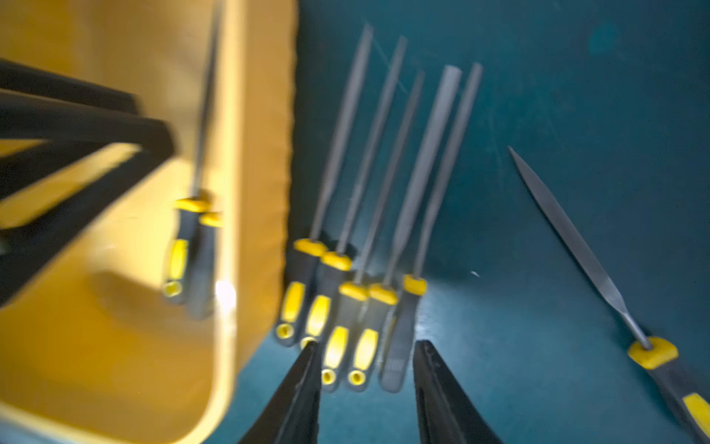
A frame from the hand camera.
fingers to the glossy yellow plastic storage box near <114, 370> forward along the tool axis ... 0.021 meters
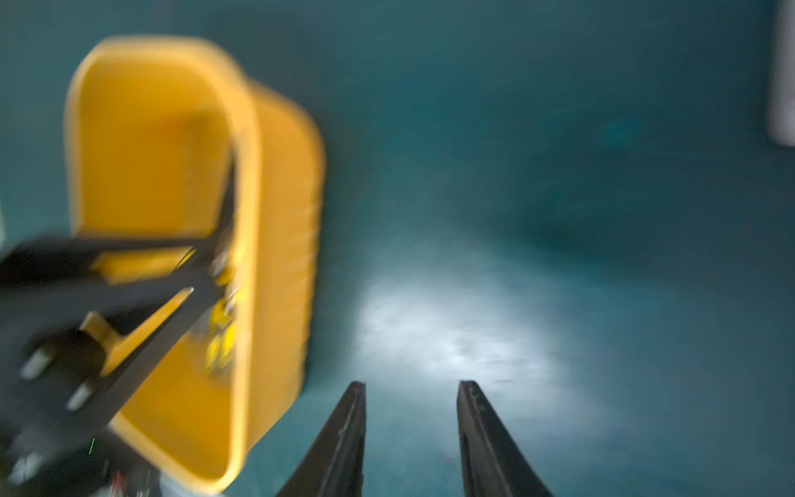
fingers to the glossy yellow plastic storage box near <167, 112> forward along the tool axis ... 0.158 meters
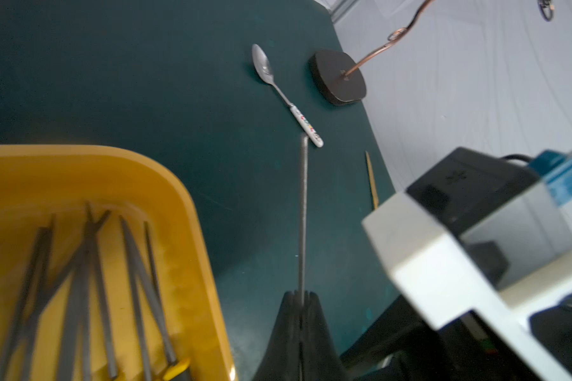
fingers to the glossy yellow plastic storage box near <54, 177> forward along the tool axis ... 0.054 meters
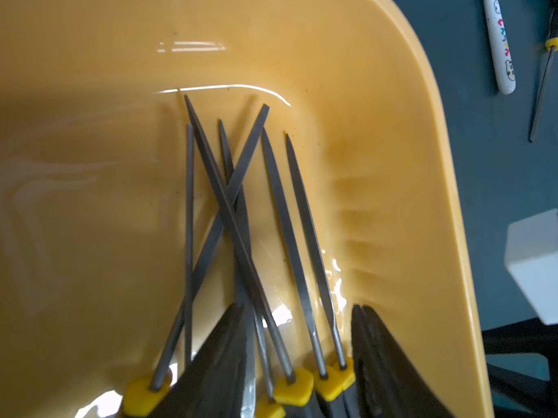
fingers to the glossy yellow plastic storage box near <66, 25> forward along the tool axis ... 0.019 meters
